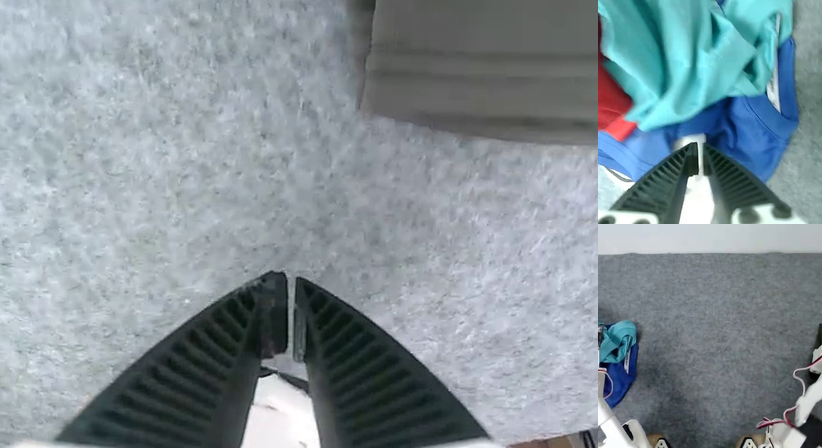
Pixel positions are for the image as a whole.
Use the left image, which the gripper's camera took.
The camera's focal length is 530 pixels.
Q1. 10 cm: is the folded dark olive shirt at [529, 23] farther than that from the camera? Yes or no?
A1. Yes.

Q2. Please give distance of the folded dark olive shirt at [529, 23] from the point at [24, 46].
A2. My estimate is 17.5 cm.

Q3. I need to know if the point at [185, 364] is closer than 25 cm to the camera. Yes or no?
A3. Yes.

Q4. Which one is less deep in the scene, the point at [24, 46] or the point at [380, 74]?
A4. The closer one is the point at [380, 74].

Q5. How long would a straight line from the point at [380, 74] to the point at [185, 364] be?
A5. Best guess: 10.5 cm.

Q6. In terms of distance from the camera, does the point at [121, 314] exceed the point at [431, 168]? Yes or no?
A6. Yes.

